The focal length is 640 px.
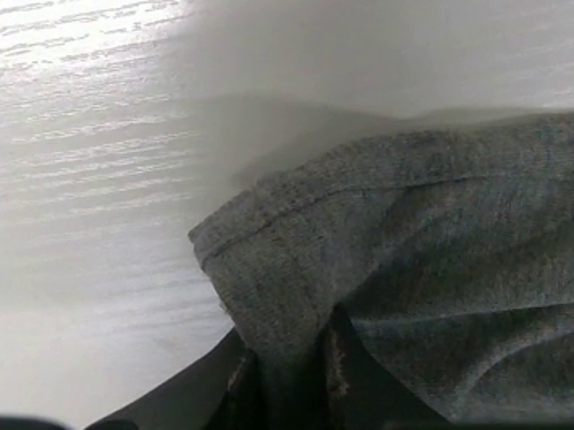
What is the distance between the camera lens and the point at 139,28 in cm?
12.8

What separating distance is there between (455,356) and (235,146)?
0.230ft

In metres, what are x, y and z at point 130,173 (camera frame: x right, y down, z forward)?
(-0.034, -0.009, 0.141)

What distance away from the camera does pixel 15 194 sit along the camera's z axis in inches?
5.64

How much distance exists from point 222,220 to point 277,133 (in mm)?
22

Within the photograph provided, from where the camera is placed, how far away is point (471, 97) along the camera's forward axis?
13.4 centimetres

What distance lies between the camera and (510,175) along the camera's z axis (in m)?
0.136

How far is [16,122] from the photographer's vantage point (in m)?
0.136

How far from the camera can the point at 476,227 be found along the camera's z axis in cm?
14.1

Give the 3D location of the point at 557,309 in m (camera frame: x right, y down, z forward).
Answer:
(0.064, 0.022, 0.146)

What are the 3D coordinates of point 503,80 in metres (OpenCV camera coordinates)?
(0.046, -0.028, 0.132)

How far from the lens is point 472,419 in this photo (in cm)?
15.3

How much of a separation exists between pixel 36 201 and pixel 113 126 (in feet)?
0.084

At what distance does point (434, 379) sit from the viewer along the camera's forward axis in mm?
147

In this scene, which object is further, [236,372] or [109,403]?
[109,403]

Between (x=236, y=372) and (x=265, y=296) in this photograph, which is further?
(x=265, y=296)

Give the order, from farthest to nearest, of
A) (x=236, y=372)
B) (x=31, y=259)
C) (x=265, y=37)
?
(x=31, y=259)
(x=265, y=37)
(x=236, y=372)

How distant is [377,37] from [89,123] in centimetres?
6.2

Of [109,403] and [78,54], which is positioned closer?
[78,54]

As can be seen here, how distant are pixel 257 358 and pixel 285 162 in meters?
0.048

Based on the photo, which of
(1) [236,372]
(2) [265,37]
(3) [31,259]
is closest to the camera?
(1) [236,372]

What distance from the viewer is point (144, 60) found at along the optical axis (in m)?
0.130

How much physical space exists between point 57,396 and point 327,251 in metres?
0.087
